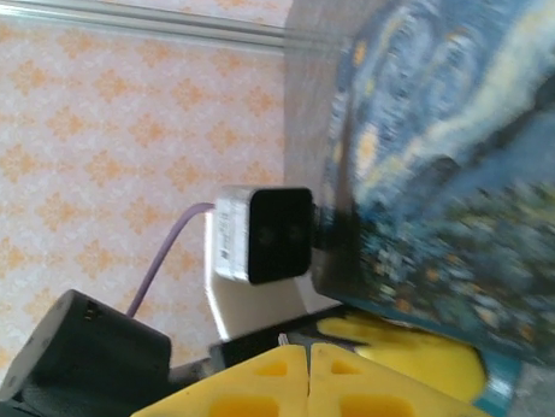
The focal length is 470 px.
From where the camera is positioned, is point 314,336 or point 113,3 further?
point 113,3

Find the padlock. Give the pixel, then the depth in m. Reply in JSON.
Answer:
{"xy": [501, 387], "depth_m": 0.147}

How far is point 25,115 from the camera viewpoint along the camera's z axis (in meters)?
0.762

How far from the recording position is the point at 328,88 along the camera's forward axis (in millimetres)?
525

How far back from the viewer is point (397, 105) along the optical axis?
6.39 inches

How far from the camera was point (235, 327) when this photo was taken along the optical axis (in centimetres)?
20.8

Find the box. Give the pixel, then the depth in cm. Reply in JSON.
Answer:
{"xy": [489, 146], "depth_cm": 11.0}

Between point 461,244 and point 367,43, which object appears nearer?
point 461,244

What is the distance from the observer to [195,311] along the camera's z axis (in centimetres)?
75.9

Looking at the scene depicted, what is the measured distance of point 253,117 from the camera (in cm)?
83.3

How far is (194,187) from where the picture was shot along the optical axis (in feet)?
2.603

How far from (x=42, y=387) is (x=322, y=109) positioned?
413mm

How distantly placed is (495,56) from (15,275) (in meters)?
0.764

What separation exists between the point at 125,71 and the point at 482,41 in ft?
2.546

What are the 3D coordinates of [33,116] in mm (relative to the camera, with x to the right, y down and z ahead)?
(-385, -146, 764)

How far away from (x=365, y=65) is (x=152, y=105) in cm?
66.4

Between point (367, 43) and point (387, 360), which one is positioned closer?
point (387, 360)

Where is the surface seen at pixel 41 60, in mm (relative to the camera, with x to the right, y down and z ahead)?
(-382, -240, 780)

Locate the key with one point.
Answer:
[282, 341]

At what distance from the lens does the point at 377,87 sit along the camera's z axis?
18.3 centimetres
